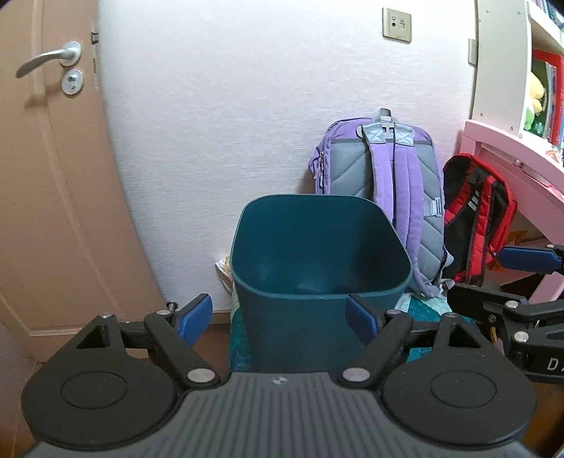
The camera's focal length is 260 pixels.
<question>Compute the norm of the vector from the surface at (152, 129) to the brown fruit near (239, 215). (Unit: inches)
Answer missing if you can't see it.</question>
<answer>missing</answer>
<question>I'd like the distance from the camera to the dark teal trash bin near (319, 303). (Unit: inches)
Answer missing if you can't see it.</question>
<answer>10.3 inches</answer>
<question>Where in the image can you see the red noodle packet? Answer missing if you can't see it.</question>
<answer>missing</answer>
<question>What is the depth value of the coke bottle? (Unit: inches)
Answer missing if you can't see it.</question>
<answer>missing</answer>
